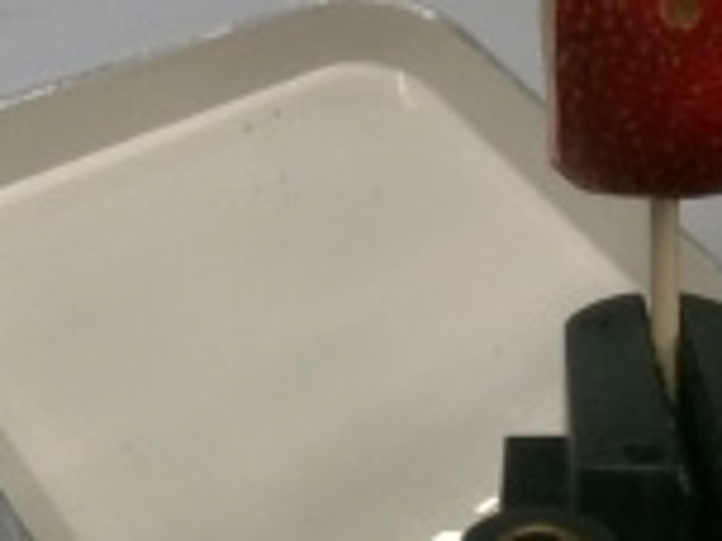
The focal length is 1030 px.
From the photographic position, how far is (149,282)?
0.774 feet

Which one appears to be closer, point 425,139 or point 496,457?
point 496,457

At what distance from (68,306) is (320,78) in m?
0.09

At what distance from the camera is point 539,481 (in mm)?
85

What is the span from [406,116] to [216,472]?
113mm

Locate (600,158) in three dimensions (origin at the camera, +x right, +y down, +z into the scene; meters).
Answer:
(0.021, -0.010, 0.089)

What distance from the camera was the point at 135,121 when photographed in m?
0.26

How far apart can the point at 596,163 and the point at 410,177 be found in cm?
17.4

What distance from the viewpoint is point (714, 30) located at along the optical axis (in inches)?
3.25

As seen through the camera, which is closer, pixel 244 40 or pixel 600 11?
pixel 600 11

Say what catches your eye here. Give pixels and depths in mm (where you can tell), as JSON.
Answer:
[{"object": "thin wooden skewer", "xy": [662, 258]}, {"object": "shallow white tray", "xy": [235, 301], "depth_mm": 234}]

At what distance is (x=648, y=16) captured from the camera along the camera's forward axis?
0.08 m

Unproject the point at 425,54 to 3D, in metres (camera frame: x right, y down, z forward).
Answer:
(0.018, -0.058, 0.281)

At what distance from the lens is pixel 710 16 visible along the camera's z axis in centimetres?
8.2

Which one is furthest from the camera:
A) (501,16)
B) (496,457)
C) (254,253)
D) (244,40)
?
(501,16)

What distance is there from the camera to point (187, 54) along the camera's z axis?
0.858ft

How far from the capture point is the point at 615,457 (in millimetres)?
77

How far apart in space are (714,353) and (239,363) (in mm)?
146
